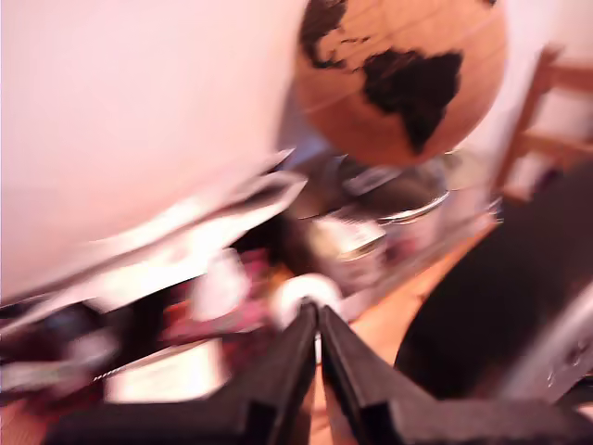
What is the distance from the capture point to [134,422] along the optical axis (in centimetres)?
5.5

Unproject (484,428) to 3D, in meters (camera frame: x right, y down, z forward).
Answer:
(0.023, 0.026, 0.052)

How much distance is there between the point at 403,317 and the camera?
59.3 cm

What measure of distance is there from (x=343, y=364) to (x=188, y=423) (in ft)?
0.146

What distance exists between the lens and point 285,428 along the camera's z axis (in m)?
0.082

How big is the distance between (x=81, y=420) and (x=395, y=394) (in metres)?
0.053

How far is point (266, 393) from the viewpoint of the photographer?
8.1cm

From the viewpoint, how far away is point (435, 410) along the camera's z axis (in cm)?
5.6

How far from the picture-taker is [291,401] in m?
0.086

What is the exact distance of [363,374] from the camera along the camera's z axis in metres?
0.088

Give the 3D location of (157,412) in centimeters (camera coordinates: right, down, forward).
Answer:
(-1.9, 2.6, 5.7)

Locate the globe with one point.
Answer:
[403,79]

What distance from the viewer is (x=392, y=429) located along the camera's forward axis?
5.3 cm
